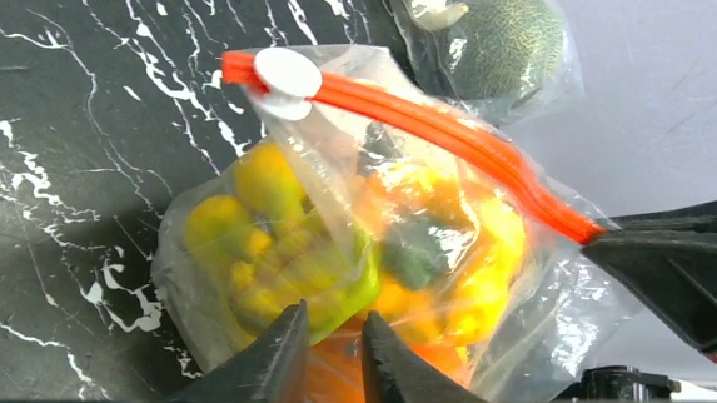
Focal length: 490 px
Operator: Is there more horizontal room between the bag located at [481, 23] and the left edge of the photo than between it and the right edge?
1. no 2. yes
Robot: 2
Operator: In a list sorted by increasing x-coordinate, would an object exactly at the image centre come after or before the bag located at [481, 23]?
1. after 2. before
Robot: 2
